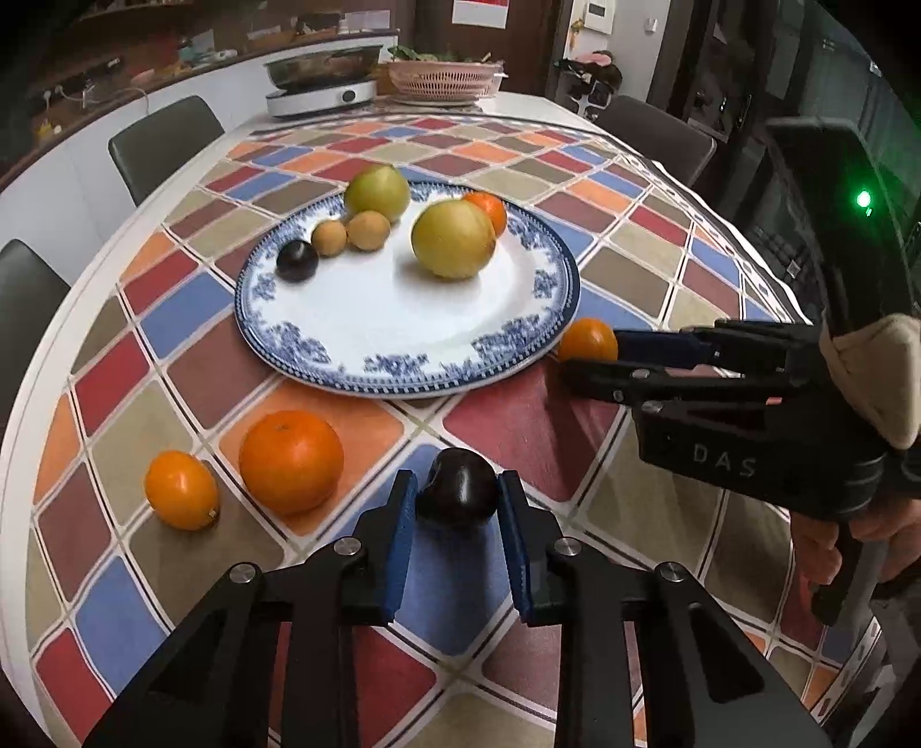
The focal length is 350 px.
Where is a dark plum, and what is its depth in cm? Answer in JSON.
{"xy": [458, 487], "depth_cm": 11.2}
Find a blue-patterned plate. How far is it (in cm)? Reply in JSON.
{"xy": [403, 323], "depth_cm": 18.9}
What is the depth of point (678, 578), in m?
0.061
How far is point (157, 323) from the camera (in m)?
0.183
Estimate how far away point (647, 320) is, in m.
0.215
